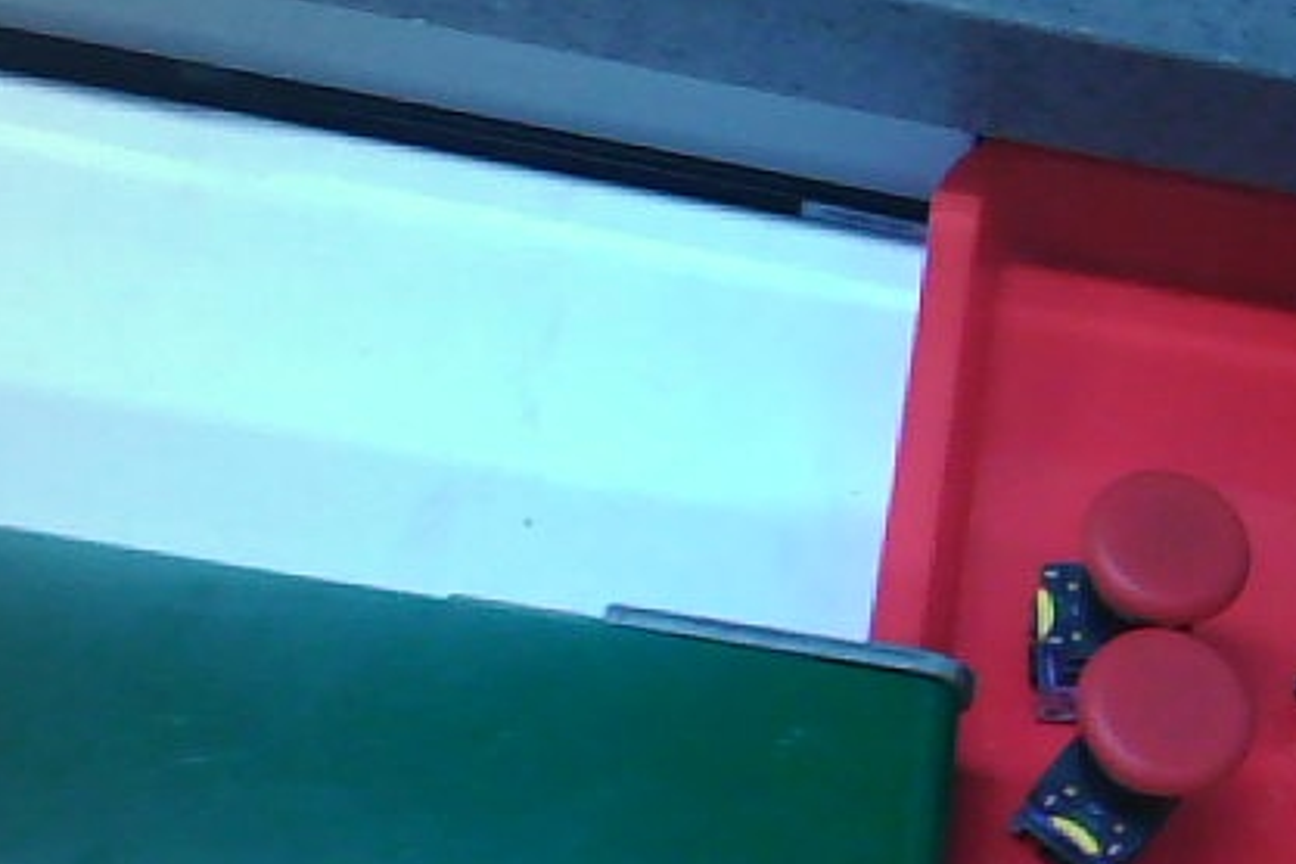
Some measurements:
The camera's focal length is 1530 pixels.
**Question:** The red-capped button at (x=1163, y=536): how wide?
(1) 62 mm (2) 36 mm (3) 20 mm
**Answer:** 2

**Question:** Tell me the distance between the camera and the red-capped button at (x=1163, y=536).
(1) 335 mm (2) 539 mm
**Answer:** 1

